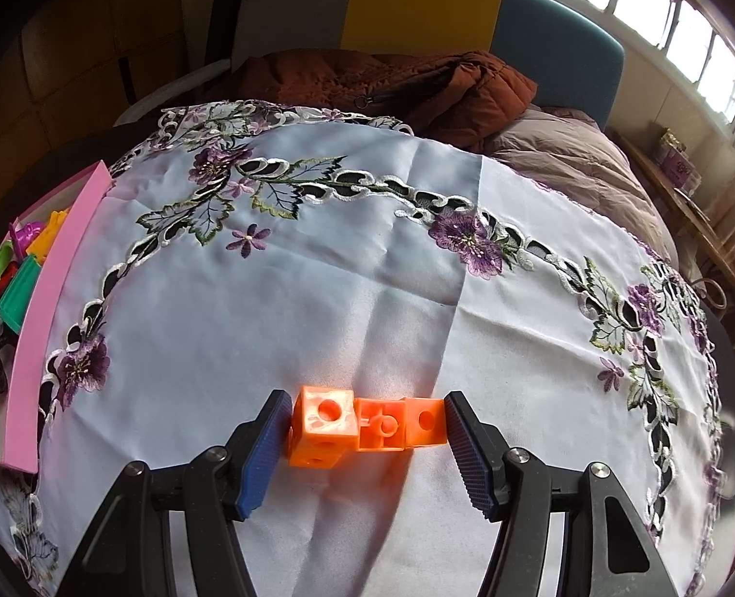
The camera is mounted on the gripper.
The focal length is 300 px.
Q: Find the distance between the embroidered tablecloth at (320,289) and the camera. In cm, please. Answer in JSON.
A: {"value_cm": 16.4}
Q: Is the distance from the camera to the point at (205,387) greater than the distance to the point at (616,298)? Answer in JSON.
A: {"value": false}
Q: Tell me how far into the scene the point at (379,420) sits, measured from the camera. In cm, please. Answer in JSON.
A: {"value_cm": 10.0}
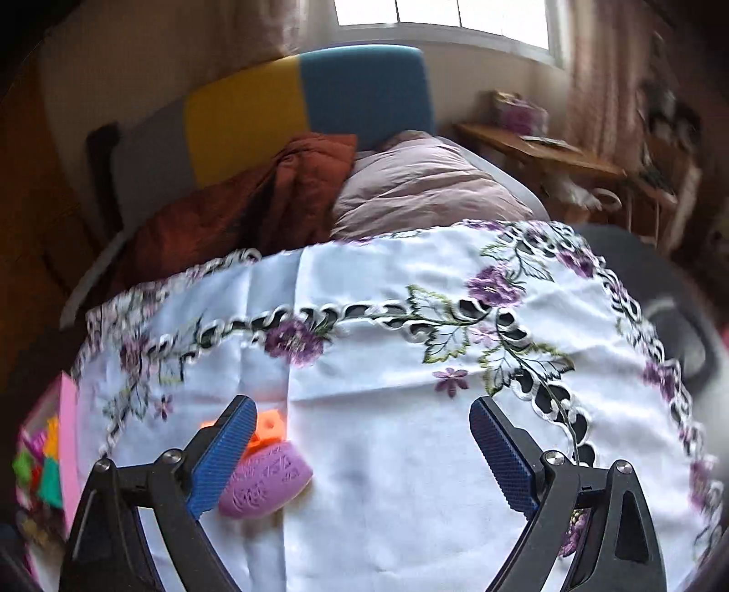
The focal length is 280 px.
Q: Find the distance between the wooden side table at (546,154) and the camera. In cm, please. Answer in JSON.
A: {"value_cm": 56.7}
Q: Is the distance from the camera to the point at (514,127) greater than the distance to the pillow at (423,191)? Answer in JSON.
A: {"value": true}
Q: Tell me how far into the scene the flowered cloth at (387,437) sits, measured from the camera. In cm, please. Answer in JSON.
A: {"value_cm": 18.7}
